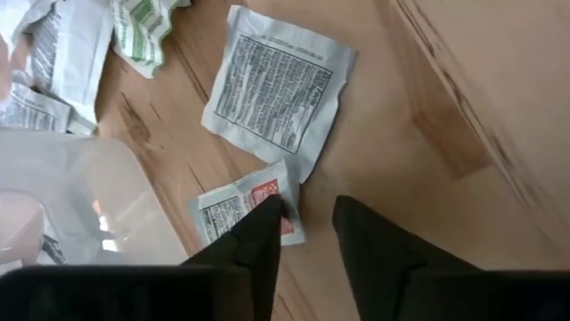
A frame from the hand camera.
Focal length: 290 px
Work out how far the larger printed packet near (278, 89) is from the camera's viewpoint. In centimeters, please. 10.4
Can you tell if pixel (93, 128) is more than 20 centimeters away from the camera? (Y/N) N
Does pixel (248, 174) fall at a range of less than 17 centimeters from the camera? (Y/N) Y
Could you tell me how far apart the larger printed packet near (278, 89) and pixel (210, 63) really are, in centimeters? 3.4
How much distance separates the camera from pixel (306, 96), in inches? 3.9
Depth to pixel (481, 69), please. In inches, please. 3.2
